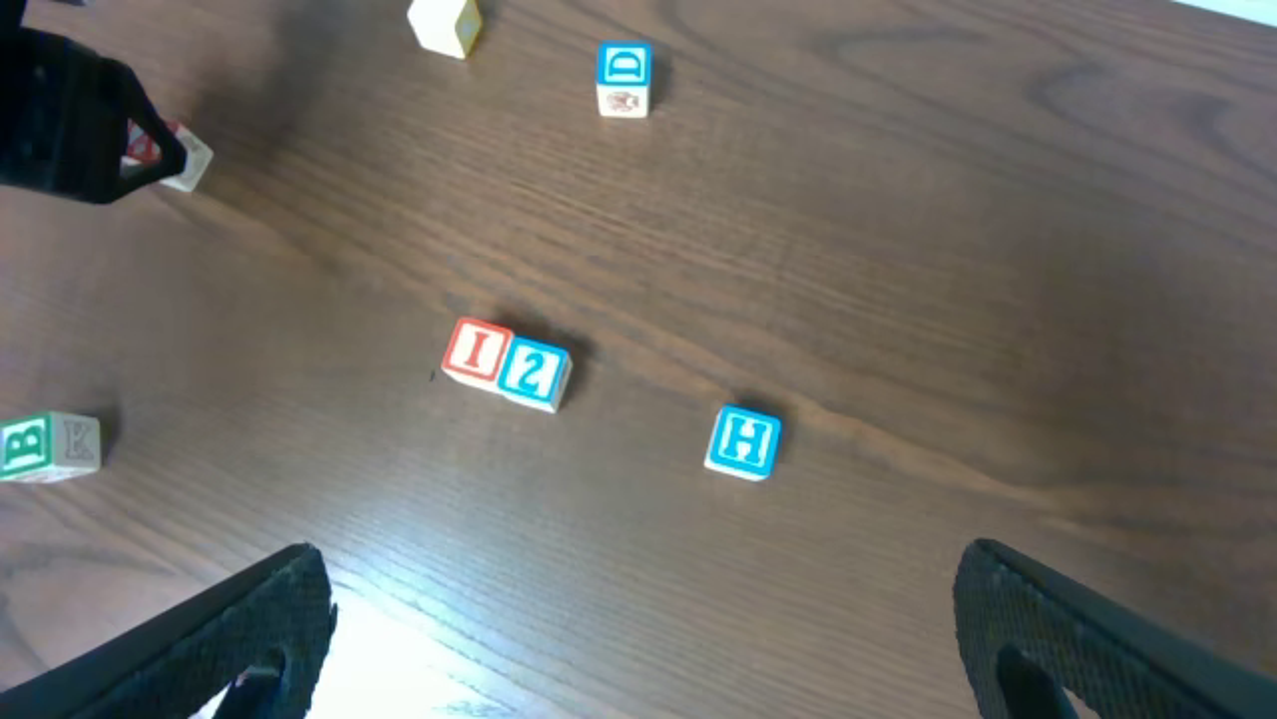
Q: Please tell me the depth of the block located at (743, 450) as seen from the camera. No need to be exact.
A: Its depth is about 32 cm.
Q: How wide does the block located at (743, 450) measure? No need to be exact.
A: Somewhere near 3 cm.
